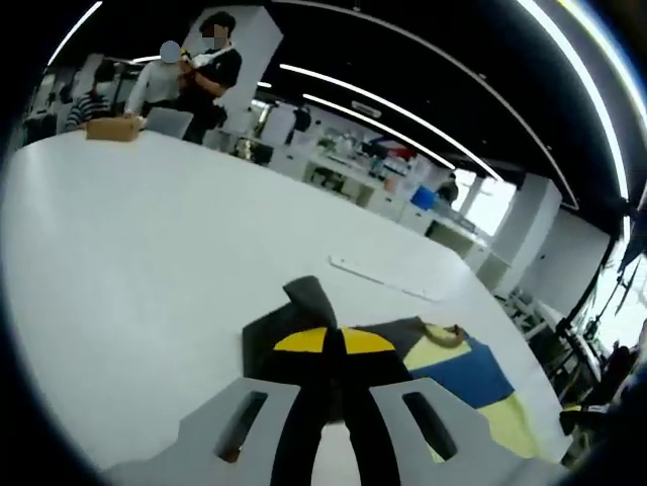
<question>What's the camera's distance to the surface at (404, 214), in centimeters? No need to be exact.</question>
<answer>Its depth is about 231 centimeters.</answer>
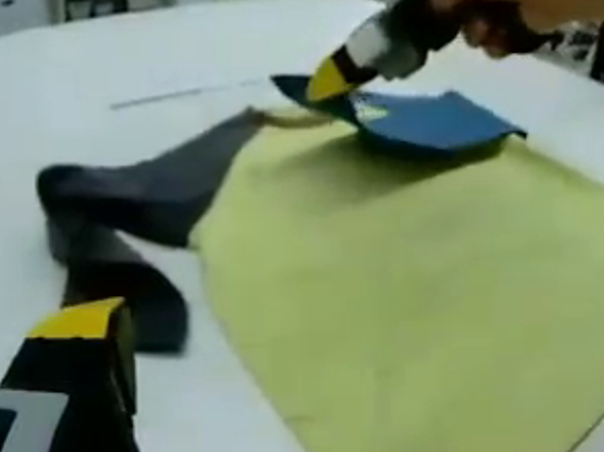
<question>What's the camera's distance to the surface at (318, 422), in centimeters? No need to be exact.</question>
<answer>Its depth is about 20 centimeters.</answer>
